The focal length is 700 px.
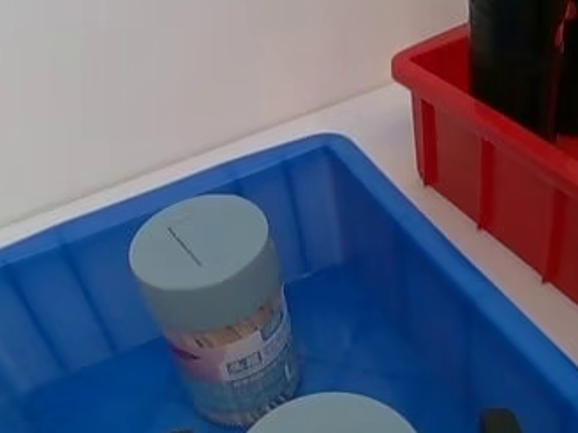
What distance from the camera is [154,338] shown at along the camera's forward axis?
301 millimetres

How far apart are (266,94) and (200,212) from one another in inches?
7.86

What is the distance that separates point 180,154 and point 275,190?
0.146m

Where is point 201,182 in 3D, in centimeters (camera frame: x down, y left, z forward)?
(-1.4, 3.4, 27.8)

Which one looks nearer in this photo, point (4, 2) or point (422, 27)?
point (4, 2)

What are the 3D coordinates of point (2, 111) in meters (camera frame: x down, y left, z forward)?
(-0.054, 0.148, 0.362)

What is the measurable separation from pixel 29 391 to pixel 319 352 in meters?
0.121

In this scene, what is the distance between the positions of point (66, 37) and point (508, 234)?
9.48 inches

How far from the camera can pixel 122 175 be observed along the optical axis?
0.409 metres

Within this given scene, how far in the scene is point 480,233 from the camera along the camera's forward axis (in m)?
0.341

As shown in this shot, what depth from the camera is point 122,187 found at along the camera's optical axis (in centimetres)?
40.8

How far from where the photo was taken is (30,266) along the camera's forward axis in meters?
0.260

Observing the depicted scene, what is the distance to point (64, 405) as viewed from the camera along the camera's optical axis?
286 millimetres

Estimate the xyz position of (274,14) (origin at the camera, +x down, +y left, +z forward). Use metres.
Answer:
(-0.116, 0.008, 0.399)

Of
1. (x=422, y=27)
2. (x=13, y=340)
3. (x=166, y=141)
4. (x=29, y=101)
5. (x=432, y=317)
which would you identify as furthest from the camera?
(x=422, y=27)

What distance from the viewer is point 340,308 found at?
30.7 centimetres

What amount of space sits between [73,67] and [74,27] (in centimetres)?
2.1

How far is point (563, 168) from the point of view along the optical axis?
259 millimetres

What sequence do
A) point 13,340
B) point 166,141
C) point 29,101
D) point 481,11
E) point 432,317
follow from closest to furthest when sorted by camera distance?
point 432,317 < point 13,340 < point 481,11 < point 29,101 < point 166,141

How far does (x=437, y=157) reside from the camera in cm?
35.9

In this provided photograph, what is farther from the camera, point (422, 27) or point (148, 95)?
point (422, 27)

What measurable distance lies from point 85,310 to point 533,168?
0.187m

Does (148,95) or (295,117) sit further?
(295,117)
